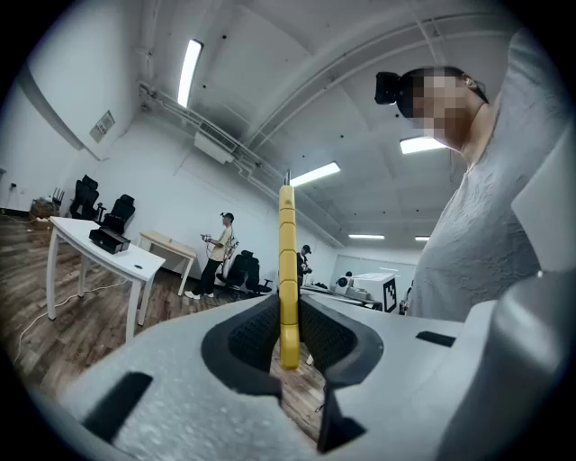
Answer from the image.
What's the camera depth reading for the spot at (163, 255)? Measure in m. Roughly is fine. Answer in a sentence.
Its depth is about 2.3 m.
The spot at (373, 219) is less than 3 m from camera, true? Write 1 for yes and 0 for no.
0
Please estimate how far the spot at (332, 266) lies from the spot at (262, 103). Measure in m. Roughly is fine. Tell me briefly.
approx 6.0 m
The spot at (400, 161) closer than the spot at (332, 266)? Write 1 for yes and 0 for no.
1
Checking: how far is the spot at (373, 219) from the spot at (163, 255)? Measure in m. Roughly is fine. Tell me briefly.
6.1 m
